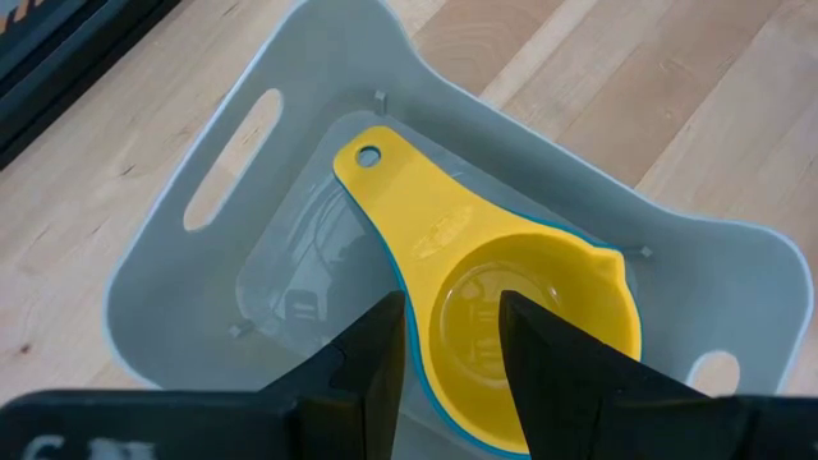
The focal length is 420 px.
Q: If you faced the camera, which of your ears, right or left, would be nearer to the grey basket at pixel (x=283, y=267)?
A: right
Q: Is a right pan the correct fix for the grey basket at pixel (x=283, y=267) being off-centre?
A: no
